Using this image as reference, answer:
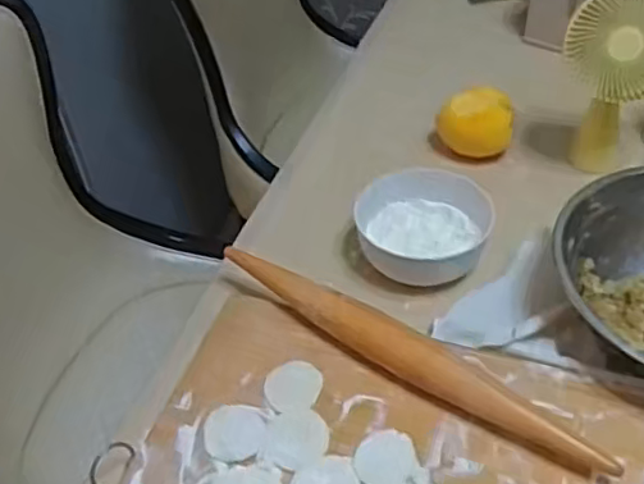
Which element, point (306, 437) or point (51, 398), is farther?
point (51, 398)

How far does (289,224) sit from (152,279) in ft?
1.234

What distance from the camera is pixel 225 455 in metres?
0.465

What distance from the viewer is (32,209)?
2.882 feet

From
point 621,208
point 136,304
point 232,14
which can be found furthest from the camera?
point 232,14

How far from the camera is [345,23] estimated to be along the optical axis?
1.476m

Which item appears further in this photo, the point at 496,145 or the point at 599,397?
the point at 496,145

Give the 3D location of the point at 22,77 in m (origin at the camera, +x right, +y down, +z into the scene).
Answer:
(-0.339, -0.186, 0.807)

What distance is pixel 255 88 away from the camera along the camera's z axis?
1.177m

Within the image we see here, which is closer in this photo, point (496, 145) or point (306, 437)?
point (306, 437)

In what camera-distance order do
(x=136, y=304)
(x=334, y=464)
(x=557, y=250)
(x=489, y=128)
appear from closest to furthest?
(x=334, y=464) → (x=557, y=250) → (x=489, y=128) → (x=136, y=304)

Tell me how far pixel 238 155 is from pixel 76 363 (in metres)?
0.388

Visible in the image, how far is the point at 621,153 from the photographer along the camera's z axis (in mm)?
711

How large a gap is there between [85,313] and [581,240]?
2.115 ft

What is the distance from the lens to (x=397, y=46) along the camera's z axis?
95.0 centimetres

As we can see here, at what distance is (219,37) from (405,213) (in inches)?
25.31

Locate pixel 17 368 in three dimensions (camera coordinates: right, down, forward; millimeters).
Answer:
(-389, 161, 920)

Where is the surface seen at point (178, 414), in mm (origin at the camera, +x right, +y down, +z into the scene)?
(-98, 117, 491)

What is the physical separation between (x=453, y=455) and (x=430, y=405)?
0.038 m

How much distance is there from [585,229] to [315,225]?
0.813 feet

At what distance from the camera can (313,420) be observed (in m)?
0.478

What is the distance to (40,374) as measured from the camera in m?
0.912

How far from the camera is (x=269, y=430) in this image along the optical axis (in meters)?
0.475
